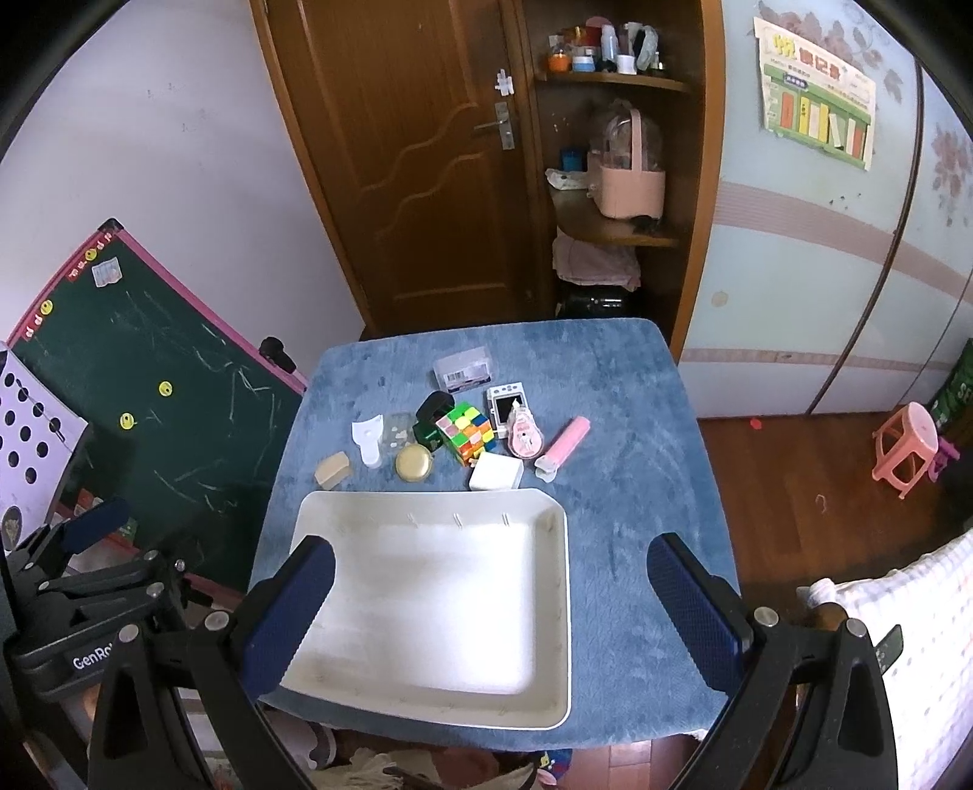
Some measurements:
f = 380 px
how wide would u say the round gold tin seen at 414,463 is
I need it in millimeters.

About 55 mm.

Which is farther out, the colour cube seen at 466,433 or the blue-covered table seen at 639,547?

The colour cube.

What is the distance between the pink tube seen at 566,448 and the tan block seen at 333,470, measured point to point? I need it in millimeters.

About 329 mm.

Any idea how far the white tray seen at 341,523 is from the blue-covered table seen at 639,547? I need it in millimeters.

About 382 mm.

